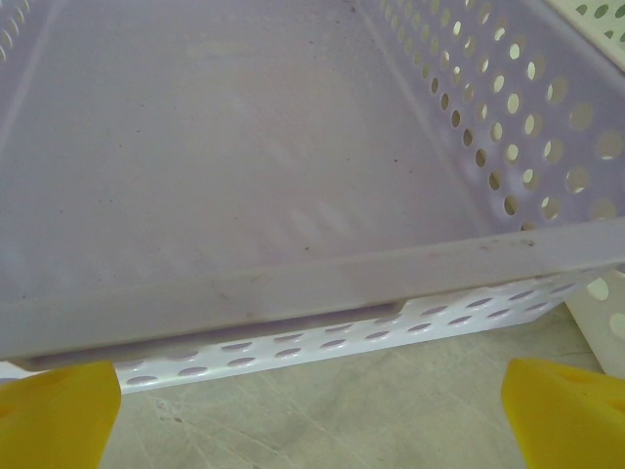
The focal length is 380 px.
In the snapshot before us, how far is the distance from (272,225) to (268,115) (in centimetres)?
7.9

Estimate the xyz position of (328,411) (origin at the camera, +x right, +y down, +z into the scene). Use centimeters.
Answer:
(0.8, 6.1, 13.3)

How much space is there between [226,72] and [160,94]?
44mm

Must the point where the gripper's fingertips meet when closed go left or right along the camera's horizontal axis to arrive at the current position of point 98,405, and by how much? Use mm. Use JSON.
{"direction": "left", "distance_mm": 48}

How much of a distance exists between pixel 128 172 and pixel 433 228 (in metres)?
0.15

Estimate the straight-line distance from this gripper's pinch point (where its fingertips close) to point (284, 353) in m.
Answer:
0.04

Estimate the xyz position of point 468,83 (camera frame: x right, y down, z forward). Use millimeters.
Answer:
(78, -73, 183)

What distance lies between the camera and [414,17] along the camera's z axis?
0.751 feet

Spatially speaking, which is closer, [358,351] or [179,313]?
[179,313]

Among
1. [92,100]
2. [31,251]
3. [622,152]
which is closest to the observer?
[622,152]

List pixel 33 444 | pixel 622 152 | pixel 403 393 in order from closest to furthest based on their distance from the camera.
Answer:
pixel 33 444, pixel 622 152, pixel 403 393

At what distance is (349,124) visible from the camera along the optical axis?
220 mm

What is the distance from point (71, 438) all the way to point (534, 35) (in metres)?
0.19

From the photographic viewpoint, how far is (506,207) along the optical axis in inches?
6.49

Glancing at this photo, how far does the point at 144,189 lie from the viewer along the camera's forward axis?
185 millimetres

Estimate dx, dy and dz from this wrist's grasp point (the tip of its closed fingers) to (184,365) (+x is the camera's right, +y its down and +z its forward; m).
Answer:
(-0.039, 0.005, 0.026)

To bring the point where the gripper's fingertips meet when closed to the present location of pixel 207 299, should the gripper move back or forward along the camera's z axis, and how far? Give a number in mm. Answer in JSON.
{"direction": "back", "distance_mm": 17}

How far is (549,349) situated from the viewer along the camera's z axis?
0.15 m

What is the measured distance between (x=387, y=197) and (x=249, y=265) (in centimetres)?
7.6

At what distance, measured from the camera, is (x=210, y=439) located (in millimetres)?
126

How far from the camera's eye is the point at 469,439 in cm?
13.0

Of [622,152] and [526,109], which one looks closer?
[622,152]

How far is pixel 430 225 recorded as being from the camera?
180 mm

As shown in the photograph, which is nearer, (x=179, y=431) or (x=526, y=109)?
(x=179, y=431)

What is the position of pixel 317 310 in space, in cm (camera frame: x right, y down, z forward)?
(0.2, 1.5, 7.7)

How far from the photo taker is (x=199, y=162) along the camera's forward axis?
0.20 metres

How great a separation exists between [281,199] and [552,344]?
130 mm
